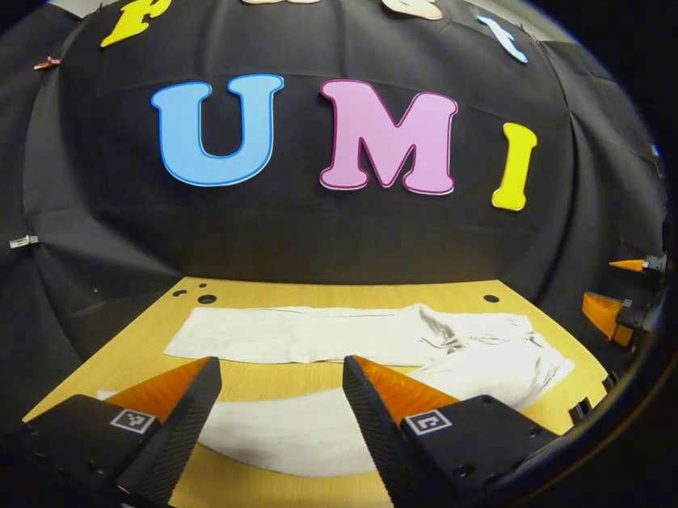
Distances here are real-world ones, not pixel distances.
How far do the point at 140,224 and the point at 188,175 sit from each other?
0.250m

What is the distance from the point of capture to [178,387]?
0.092 metres

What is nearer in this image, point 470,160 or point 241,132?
point 241,132

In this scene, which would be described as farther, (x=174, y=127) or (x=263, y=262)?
(x=263, y=262)

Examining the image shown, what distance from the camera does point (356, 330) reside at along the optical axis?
54.6cm

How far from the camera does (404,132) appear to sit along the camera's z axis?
0.556 m

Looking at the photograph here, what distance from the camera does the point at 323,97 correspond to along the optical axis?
49.9 cm

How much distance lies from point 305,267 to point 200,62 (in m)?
0.700

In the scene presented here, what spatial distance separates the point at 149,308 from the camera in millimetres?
529

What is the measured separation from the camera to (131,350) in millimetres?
363

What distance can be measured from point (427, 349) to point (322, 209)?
0.445 metres

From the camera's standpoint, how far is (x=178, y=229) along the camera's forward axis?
2.011ft

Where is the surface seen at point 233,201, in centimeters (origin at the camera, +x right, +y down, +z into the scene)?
(-26.0, -15.0, 59.3)

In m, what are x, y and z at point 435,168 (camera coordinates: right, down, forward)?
(0.260, -0.244, 0.610)

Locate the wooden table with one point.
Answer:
(252, 498)

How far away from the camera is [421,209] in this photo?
2.187ft

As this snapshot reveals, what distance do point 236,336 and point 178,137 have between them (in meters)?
0.546
